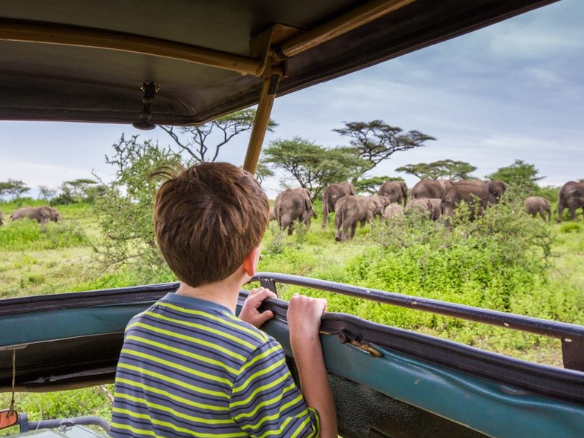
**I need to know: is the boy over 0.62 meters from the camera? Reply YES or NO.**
YES

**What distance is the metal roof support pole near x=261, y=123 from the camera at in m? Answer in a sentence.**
In this image, the depth of the metal roof support pole near x=261, y=123 is roughly 1.76 meters.

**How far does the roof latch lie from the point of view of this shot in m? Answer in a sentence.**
The photo places the roof latch at a depth of 1.95 meters.

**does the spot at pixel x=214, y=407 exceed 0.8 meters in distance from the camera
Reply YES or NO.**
YES

